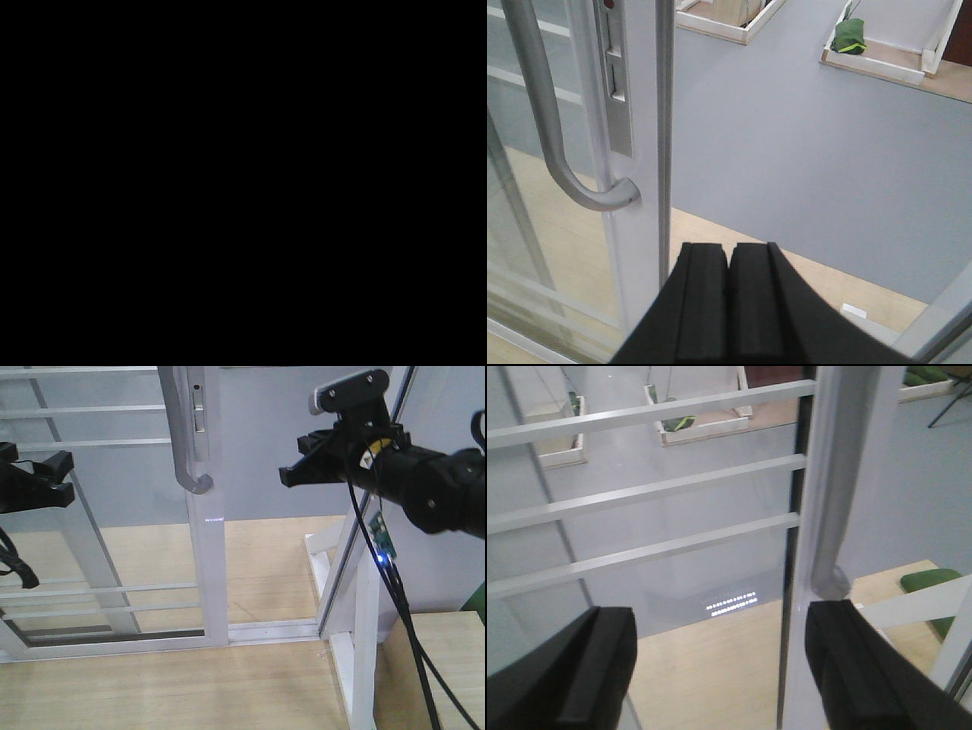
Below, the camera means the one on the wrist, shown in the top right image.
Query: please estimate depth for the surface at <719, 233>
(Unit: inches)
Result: Measured from the camera, the surface at <719, 233> is 51.7 inches away.
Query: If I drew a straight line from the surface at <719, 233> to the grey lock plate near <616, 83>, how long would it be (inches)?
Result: The actual distance between the surface at <719, 233> and the grey lock plate near <616, 83> is close to 41.2 inches.
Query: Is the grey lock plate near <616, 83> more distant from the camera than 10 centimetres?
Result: Yes
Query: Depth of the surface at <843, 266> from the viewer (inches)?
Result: The z-distance from the camera to the surface at <843, 266> is 51.3 inches.
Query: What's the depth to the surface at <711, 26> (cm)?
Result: The surface at <711, 26> appears at a camera distance of 260.2 centimetres.
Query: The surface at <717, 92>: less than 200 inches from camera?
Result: Yes
